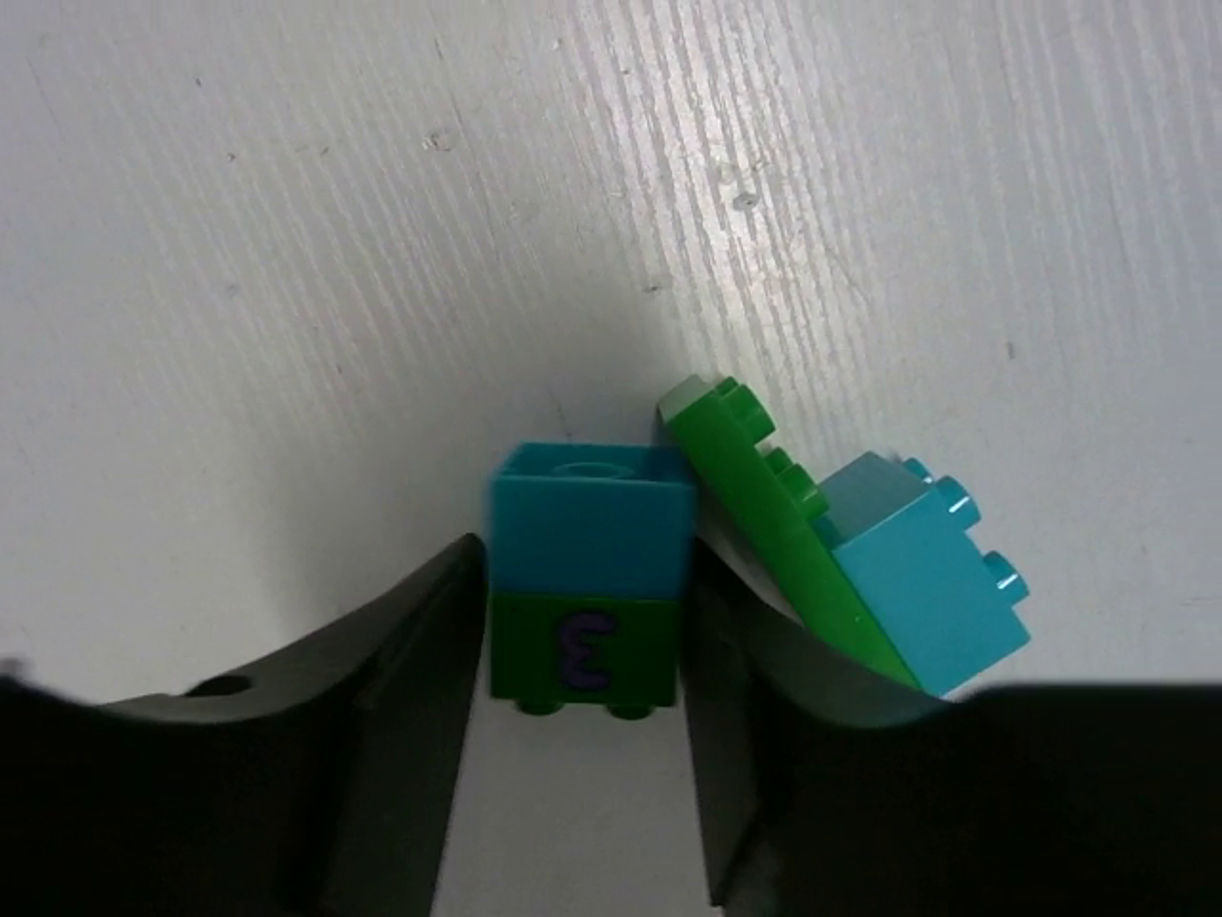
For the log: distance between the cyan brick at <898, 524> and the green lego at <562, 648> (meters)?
0.06 m
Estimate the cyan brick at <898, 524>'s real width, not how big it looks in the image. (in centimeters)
Approximately 2 cm.
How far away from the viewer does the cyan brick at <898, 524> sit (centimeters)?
Around 12 cm.
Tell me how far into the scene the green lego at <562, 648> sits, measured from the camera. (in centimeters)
Close to 12 cm.
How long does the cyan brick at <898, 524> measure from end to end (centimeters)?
About 4 cm.
